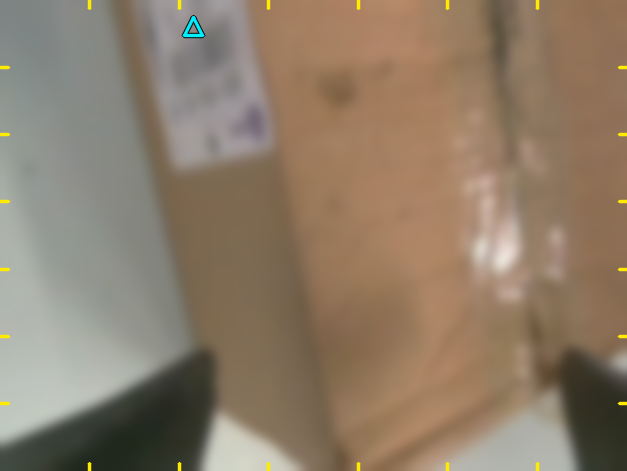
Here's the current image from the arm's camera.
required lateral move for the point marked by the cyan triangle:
left
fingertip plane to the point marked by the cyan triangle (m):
0.074
